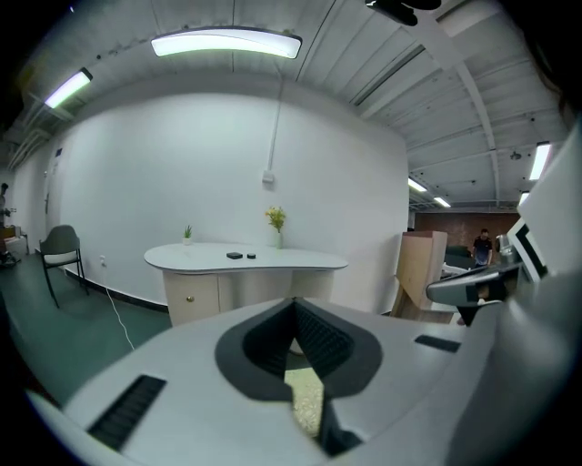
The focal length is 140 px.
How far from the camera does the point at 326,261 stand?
2.704 feet

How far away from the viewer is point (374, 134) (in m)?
1.321

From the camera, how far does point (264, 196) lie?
1.073m

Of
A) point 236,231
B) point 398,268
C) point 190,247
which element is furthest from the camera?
point 398,268

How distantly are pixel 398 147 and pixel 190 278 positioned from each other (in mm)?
2557

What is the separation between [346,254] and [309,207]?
0.597m

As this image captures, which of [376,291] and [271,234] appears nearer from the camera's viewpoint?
[271,234]

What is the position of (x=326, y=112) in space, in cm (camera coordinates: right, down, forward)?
(36.4, -127.1, 114.6)

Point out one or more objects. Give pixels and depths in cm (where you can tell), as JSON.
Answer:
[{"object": "table", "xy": [246, 262], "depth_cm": 63.4}, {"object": "grey chair", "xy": [59, 247]}]

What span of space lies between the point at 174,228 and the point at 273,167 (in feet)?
3.129

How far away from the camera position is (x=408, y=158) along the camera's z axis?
1.934 meters

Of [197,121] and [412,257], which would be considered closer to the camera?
[197,121]

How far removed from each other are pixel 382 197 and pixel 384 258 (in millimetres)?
730

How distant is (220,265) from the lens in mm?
550

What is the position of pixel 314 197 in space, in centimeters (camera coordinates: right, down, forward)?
(19.3, -31.9, 118.0)

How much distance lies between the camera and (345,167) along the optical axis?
123.9 cm

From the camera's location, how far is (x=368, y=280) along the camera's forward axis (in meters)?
1.437

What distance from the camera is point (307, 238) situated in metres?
1.195
